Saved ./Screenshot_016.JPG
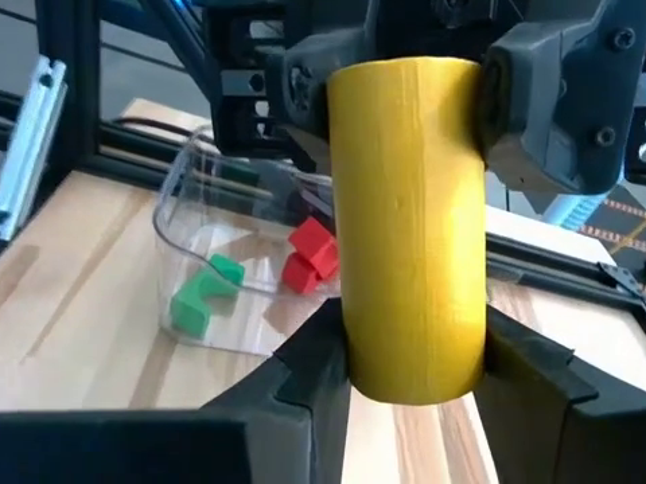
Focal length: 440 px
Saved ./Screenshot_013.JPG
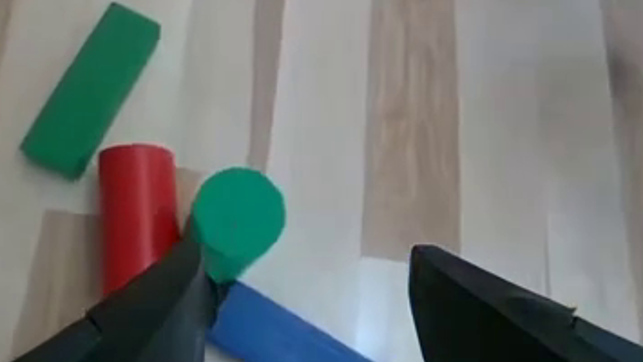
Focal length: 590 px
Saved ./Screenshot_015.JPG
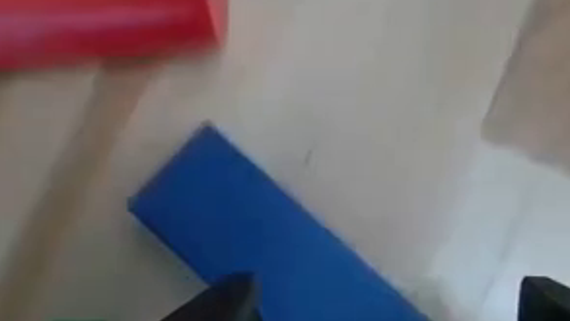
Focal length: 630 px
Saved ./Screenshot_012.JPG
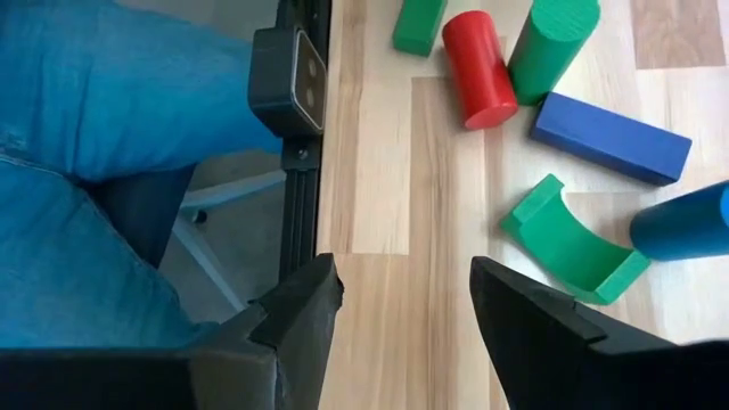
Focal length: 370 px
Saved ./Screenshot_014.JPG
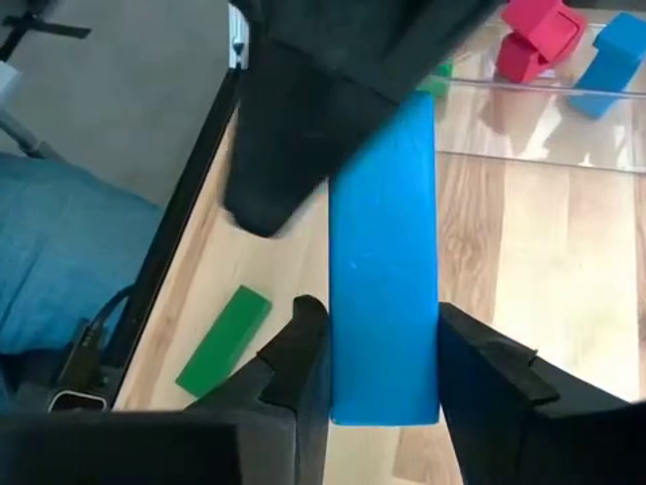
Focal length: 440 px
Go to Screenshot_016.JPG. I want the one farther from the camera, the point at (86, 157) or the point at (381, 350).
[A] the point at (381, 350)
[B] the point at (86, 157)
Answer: [B] the point at (86, 157)
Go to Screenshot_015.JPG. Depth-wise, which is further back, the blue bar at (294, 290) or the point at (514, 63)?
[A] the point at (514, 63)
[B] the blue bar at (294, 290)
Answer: [A] the point at (514, 63)
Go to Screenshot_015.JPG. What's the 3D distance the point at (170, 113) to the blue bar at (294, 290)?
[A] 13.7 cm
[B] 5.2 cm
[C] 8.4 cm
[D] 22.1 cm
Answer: [B] 5.2 cm
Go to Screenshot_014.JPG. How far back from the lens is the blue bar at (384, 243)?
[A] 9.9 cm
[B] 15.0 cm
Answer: [A] 9.9 cm
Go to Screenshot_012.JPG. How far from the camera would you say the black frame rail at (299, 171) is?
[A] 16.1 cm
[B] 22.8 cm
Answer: [B] 22.8 cm
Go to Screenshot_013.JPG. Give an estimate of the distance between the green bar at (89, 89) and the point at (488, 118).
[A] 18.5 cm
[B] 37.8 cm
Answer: [A] 18.5 cm
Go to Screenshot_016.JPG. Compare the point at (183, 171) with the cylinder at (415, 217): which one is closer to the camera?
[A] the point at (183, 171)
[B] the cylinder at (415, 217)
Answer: [B] the cylinder at (415, 217)
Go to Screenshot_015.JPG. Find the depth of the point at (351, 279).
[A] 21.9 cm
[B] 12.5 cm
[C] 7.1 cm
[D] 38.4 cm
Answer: [B] 12.5 cm
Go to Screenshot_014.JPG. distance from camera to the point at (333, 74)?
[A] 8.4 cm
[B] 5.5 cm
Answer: [A] 8.4 cm
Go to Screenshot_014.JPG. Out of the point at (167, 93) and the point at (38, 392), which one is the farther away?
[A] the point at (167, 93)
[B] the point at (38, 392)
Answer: [A] the point at (167, 93)
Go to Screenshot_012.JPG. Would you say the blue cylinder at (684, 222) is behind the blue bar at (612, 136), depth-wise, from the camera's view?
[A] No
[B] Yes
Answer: [A] No
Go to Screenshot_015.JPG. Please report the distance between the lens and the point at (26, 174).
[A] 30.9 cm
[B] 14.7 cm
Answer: [B] 14.7 cm
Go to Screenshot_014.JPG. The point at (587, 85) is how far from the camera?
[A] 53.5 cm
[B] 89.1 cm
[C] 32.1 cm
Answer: [C] 32.1 cm
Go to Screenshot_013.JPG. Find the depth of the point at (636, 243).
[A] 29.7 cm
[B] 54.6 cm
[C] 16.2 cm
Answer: [A] 29.7 cm
